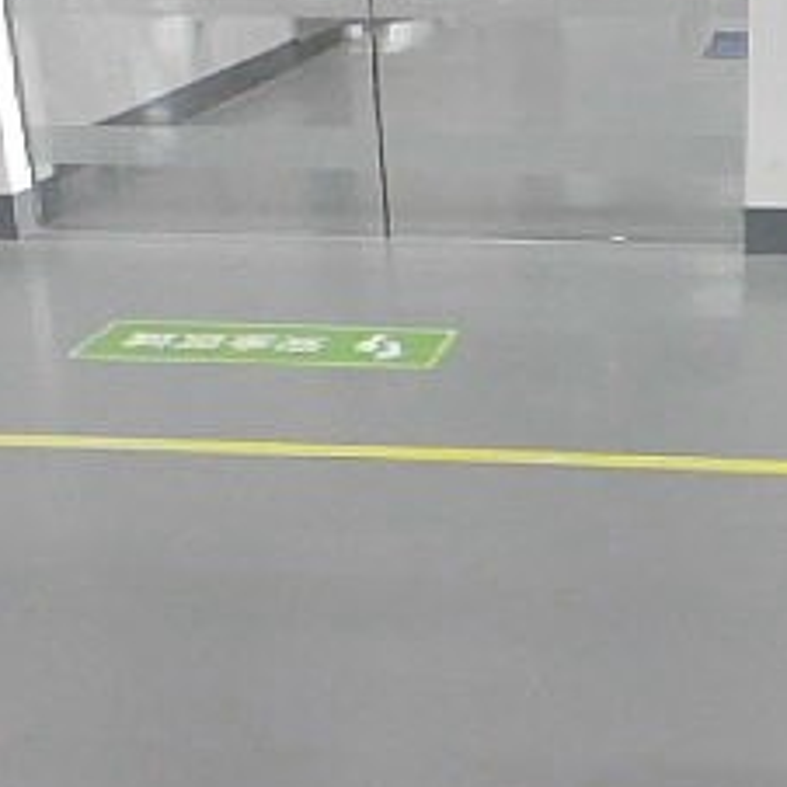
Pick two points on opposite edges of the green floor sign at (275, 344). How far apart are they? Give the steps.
True size ≈ 72.2 cm
Opposite edges: (89, 341), (447, 348)
Size in pixels = √((447 − 89)² + (348 − 341)²) = 358 px
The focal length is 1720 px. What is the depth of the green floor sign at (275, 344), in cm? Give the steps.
Distance from the camera = focal length × true size ÷ size in pixels = 1720 × 72.2 ÷ 358 = 346.9 cm
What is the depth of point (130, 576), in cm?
239.4
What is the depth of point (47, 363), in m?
3.286
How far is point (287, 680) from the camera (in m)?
2.113
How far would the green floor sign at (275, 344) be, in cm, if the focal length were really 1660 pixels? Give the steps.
Distance from the camera = focal length × true size ÷ size in pixels = 1660 × 72.2 ÷ 358 = 334.8 cm
